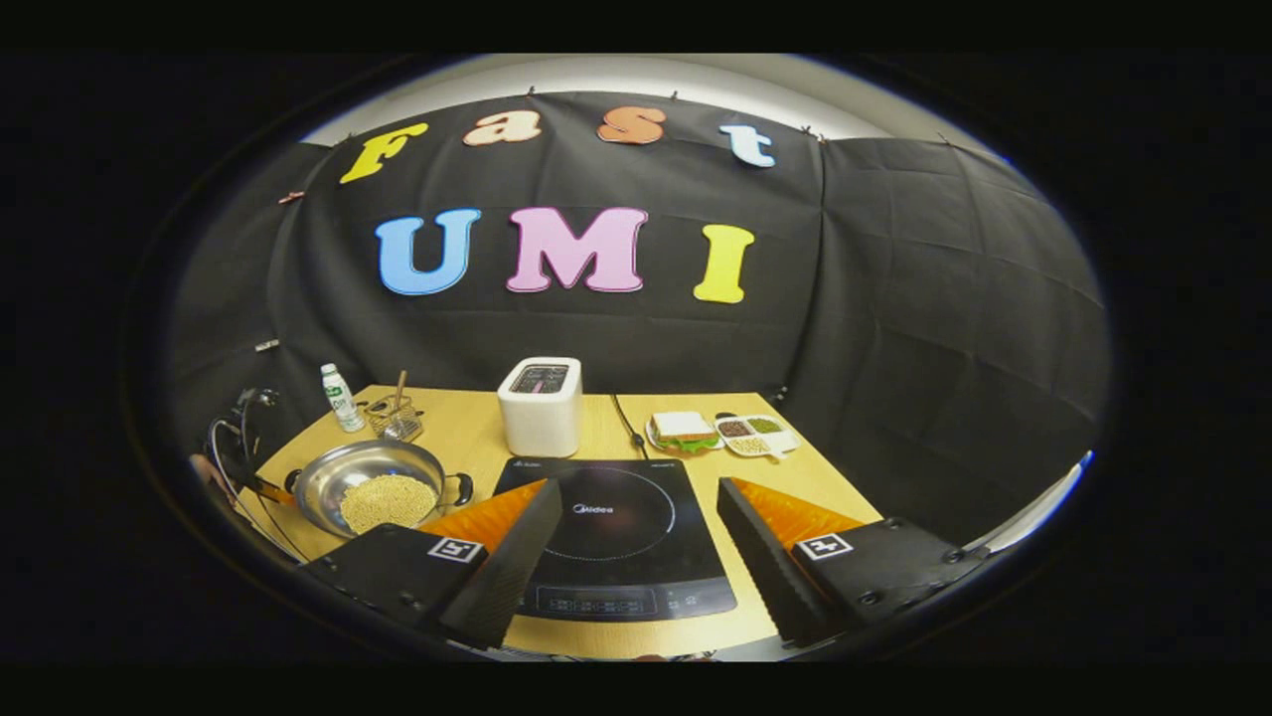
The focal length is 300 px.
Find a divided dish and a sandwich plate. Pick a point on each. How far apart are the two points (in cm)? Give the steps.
Divided dish: pixel (755, 435), depth ≈ 56.4 cm
Sandwich plate: pixel (682, 429), depth ≈ 52.4 cm
Offset in the image plane ≈ 16.1 cm
Depth offset = 56.4 - 52.4 = 4.0 cm
Straight-line distance = sqrt(offset in the image plane^2 + depth offset^2) = sqrt(16.1^2 + 4.0^2) = 16.6 cm
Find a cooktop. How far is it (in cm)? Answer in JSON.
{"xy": [616, 537], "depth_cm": 28.7}
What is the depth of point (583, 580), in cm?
22.5
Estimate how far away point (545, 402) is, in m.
0.430
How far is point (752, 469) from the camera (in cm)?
46.7
